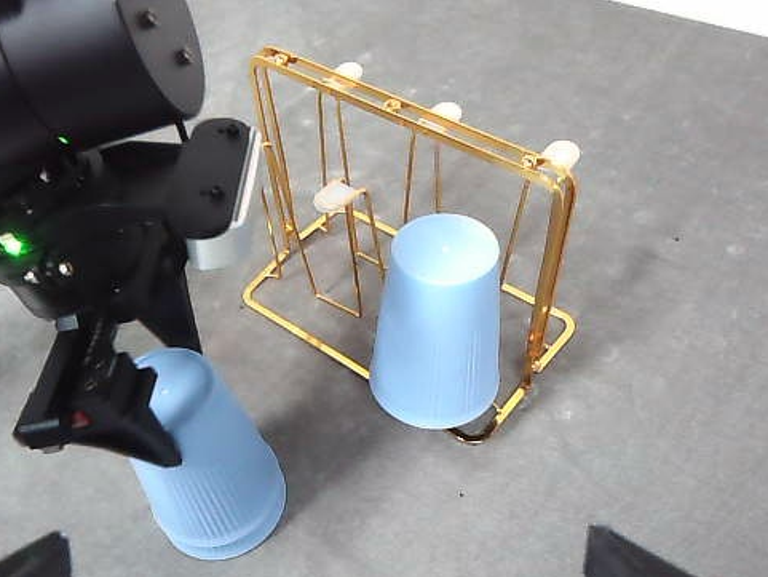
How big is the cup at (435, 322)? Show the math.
True span ≈ 12.3 cm
Edges: (432, 429), (439, 215)
Span in the image = sqrt((439 - 432)^2 + (429 - 215)^2) = 214 px
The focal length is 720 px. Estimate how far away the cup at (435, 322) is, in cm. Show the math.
Depth = focal length * true span / span in the image = 720 * 12.3 / 214 = 41.4 cm
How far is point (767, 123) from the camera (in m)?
0.610
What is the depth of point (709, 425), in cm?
45.9
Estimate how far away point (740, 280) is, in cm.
52.0
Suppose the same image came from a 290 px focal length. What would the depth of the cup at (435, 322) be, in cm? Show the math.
Depth = focal length * true span / span in the image = 290 * 12.3 / 214 = 16.7 cm
